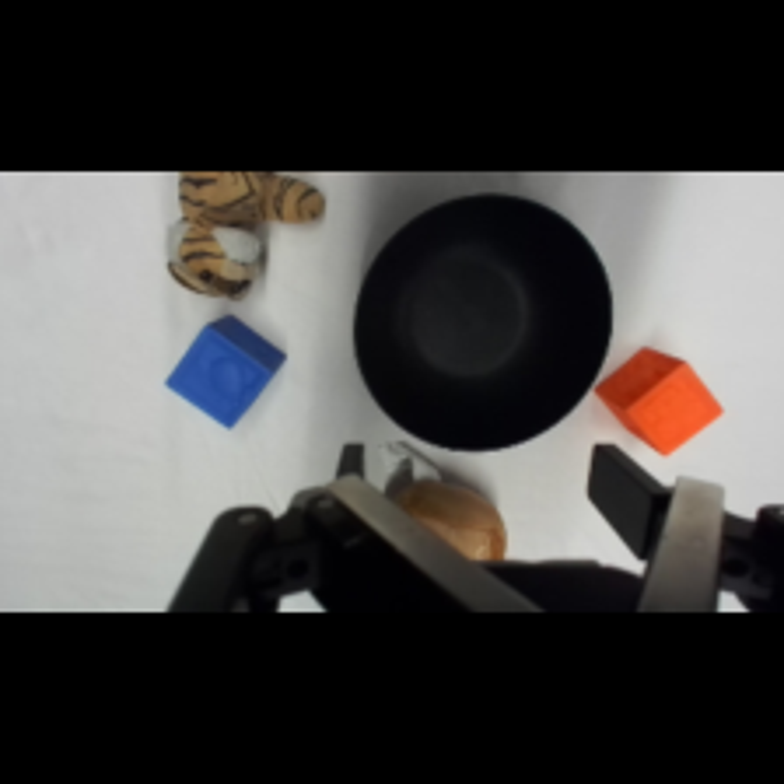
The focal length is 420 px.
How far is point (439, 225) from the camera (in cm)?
28.8
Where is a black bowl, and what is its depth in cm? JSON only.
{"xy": [484, 320], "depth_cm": 33.8}
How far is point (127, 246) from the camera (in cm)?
31.4
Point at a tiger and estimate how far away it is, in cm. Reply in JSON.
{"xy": [232, 229], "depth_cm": 27.1}
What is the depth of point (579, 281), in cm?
29.5
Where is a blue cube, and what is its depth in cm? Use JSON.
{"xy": [225, 372], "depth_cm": 29.2}
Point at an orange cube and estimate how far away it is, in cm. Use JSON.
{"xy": [659, 400], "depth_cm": 31.8}
